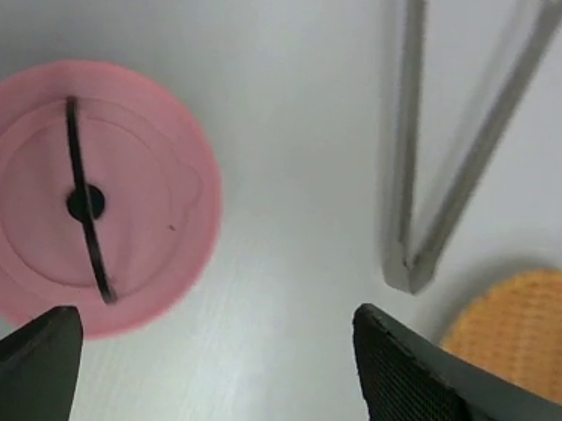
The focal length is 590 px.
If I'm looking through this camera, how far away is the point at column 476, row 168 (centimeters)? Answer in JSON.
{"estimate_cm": 41.9}
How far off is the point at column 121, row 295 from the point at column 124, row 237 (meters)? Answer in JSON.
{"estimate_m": 0.026}
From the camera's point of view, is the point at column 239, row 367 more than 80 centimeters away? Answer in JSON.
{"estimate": false}
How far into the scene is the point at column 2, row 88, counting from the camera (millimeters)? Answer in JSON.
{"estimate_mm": 234}
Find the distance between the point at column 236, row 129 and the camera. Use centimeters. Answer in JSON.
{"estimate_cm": 34.9}
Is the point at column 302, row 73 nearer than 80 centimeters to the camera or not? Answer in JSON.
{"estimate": true}
